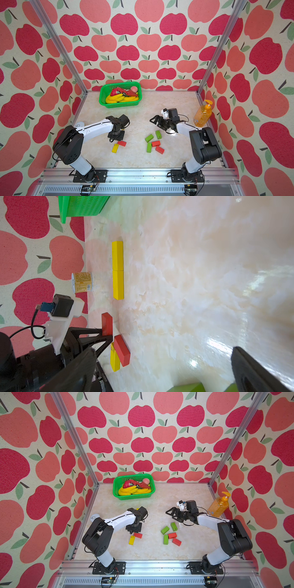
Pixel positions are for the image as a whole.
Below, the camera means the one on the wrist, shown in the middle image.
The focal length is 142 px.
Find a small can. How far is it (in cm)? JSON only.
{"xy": [81, 282], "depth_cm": 54.4}
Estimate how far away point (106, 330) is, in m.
0.315
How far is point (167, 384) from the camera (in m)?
0.210
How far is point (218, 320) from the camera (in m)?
0.139
